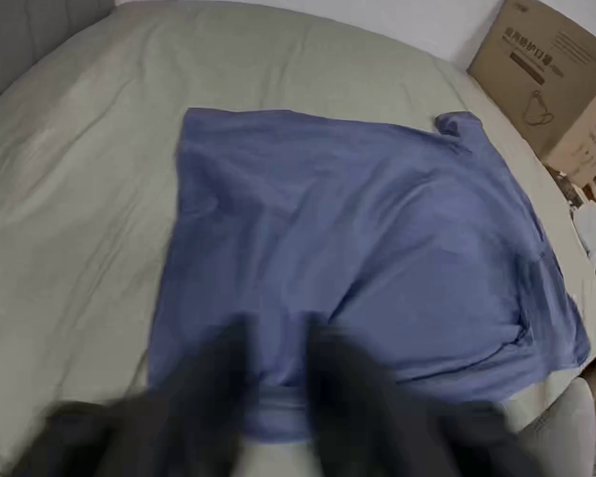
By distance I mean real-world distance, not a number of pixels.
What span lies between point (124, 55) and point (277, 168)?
0.41 metres

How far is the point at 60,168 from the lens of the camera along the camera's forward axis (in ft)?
0.74

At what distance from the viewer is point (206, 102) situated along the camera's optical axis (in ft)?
1.10

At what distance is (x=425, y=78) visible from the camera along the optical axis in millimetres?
632

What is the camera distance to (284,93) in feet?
1.28

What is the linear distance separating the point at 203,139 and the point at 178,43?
1.090ft

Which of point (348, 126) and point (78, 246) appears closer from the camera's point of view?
point (78, 246)

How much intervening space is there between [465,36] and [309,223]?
3.993 feet

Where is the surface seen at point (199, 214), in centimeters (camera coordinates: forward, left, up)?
(24.8, 9.5, 2.2)

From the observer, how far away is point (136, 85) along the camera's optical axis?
32.4 cm

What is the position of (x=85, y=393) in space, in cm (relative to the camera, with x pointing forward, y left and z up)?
(14.4, 15.9, -12.9)

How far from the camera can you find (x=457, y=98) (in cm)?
63.1

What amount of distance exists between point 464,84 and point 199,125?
3.165 ft

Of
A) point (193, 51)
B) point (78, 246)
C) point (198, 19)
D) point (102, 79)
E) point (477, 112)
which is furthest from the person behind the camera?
point (477, 112)

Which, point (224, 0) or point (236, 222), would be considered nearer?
point (236, 222)

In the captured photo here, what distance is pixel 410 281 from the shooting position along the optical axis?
0.28 m

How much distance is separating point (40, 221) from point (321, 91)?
45.7 cm

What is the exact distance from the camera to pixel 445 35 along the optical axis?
0.80m

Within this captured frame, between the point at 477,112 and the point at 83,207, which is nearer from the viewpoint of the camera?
the point at 83,207

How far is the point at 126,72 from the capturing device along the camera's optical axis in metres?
0.34

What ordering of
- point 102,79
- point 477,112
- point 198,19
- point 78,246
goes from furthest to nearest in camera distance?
point 477,112
point 198,19
point 102,79
point 78,246

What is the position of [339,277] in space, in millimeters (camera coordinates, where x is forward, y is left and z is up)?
(257, -40, -38)

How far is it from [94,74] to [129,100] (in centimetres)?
14.2
